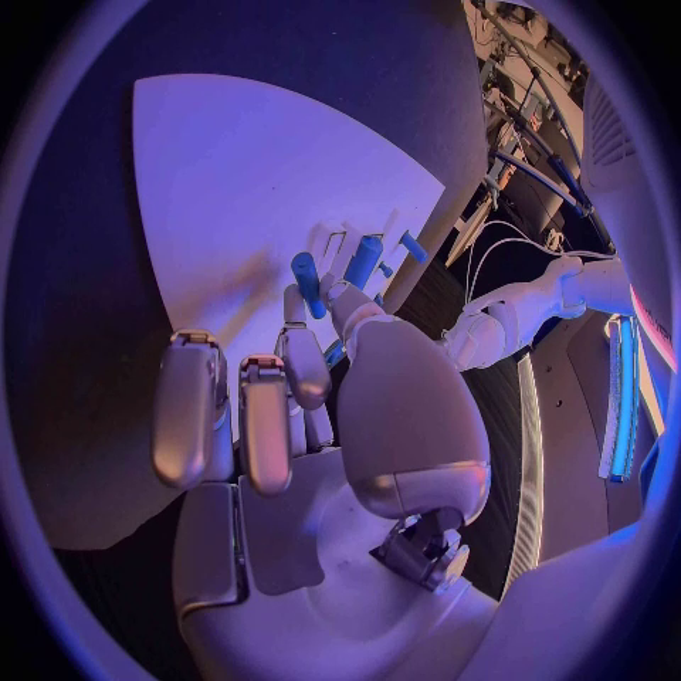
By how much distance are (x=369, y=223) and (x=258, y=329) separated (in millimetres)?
139

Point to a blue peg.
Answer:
(308, 284)

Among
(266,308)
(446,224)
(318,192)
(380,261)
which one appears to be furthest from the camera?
(446,224)

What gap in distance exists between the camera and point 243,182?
7.4 cm

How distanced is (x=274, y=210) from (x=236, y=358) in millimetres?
113

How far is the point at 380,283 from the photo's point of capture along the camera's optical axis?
0.33 metres

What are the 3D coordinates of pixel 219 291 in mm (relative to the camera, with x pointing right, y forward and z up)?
(-72, 105, 24)

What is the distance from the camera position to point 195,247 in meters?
0.08

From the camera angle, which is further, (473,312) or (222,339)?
(473,312)

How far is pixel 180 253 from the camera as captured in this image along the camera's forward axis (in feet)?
0.23

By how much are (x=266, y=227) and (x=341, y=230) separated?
0.202 ft

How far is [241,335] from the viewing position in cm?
15.0

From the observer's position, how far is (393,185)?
0.538ft

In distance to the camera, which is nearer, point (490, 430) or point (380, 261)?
point (380, 261)

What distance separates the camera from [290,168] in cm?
8.7

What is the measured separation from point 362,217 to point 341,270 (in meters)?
0.05

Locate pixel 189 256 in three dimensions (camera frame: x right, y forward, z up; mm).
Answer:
(-73, 76, 33)

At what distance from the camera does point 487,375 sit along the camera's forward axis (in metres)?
1.64
